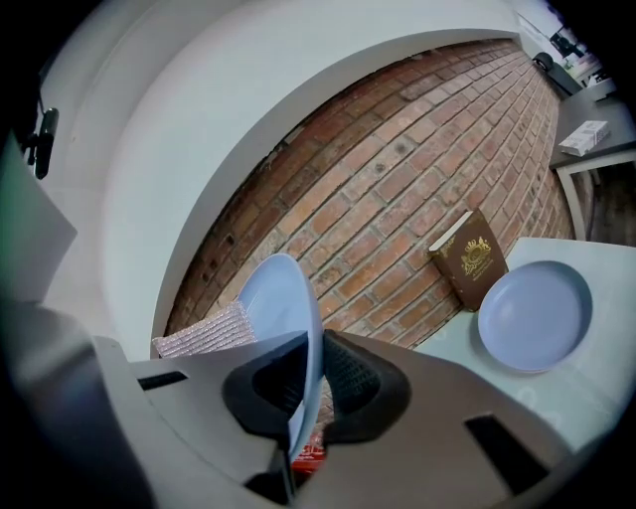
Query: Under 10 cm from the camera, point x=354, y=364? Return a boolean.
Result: true
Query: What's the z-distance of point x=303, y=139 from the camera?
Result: approximately 35.1 cm
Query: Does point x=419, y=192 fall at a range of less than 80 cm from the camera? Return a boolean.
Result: true
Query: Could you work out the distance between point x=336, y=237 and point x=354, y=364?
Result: approximately 31.0 cm
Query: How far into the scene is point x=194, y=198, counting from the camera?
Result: approximately 26.8 cm
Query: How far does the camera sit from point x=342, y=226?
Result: approximately 36.0 cm
